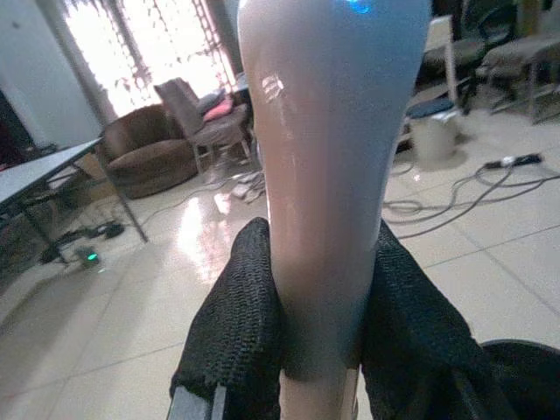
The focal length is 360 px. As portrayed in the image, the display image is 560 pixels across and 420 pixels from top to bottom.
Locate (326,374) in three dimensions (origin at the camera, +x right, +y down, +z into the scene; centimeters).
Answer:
(0.9, 3.5, 7.6)

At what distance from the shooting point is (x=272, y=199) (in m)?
0.061

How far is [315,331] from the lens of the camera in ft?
0.225

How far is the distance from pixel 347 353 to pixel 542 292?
3.763ft

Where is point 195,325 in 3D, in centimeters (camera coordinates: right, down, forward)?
(-1.6, 2.1, 6.4)

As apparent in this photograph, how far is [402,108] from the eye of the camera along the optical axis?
7.3 centimetres

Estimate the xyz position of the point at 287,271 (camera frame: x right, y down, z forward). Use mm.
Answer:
(1, 11, 64)

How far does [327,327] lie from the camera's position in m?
0.068

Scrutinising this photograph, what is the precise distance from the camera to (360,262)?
0.063m

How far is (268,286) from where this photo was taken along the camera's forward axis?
0.067 metres

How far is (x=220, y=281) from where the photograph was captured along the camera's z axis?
7.1cm

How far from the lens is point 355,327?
0.070 meters

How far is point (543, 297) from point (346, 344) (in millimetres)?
1136

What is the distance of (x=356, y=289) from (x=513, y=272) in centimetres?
120.1

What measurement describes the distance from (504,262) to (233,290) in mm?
1246

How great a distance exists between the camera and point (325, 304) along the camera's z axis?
0.065m
